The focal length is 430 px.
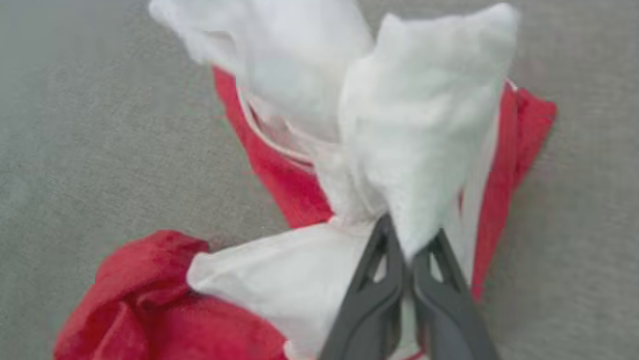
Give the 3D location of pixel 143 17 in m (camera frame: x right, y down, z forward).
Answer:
(-0.146, -0.137, 0.400)

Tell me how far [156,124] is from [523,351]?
0.262 m

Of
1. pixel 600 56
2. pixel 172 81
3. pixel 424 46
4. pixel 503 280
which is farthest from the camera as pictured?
pixel 172 81

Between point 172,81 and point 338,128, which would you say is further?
point 172,81

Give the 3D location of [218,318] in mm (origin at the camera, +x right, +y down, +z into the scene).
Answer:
(-44, 61, 198)

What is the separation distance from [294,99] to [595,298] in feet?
0.425

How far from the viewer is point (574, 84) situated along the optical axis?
0.611 ft

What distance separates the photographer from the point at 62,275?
0.286 m

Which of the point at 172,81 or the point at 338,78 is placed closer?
the point at 338,78

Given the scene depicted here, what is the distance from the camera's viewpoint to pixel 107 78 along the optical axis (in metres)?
0.368

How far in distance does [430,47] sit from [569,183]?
116mm

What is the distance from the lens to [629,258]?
142 millimetres

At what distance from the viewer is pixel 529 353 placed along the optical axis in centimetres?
14.6

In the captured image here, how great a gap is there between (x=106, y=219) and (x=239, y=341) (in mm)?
143

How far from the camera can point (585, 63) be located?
0.620 feet

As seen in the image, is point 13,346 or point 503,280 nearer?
point 503,280

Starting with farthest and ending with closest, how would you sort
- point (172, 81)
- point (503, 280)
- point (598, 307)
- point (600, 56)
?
point (172, 81) → point (600, 56) → point (503, 280) → point (598, 307)

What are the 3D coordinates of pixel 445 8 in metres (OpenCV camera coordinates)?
(0.074, -0.102, 0.249)

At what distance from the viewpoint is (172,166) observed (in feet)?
0.921

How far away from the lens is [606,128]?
169mm

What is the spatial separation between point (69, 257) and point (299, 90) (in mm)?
246

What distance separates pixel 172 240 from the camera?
213mm

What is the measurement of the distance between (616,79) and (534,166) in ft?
0.193
